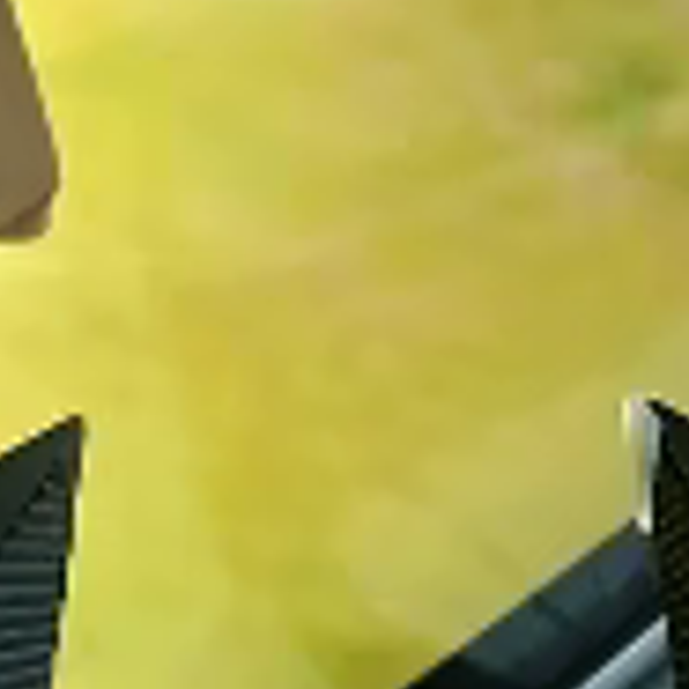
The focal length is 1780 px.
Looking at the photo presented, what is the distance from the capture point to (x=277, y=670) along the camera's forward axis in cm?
58.7

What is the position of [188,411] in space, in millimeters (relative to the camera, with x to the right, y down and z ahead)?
(-49, 21, 570)

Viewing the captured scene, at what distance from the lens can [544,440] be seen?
0.702m

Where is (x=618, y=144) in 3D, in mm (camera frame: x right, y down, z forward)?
(118, -86, 760)

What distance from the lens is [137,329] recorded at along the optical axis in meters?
0.558

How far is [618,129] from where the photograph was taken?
0.762 meters

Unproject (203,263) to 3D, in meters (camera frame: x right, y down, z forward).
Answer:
(-0.046, -0.027, 0.581)

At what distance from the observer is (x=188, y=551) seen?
22.24 inches

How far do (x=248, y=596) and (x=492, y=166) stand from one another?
0.209 metres

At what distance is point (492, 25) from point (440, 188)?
3.12 inches

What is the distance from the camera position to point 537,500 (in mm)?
695

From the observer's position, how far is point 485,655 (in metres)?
0.664

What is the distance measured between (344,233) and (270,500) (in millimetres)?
101

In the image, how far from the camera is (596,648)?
28.05 inches

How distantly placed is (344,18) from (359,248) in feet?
0.277

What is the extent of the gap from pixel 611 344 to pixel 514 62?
124 mm

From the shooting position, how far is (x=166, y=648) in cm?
55.5

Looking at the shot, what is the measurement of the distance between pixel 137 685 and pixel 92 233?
0.452 ft
